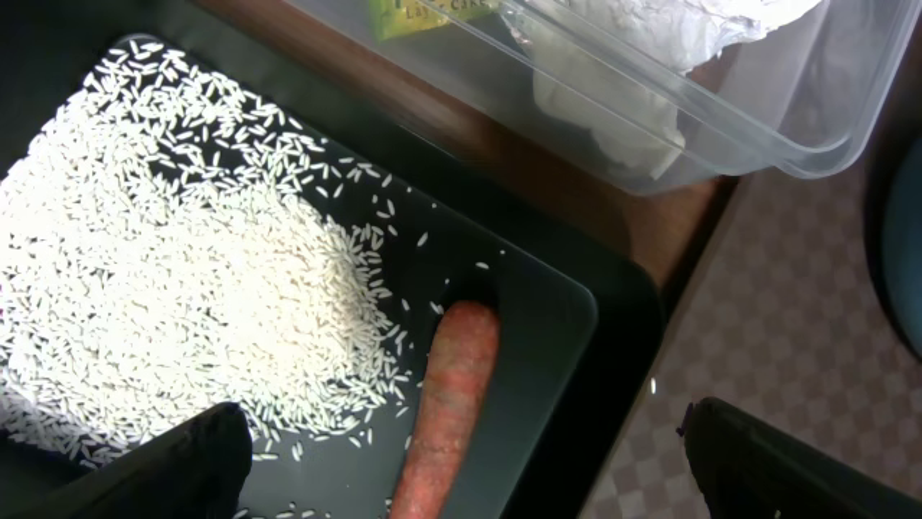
Question: How far is the black tray at pixel [574, 296] from where the picture was taken (m)?
Answer: About 0.224 m from the camera.

Question: Relative to the gripper, is the black tray at pixel [574, 296] on the left?
Answer: No.

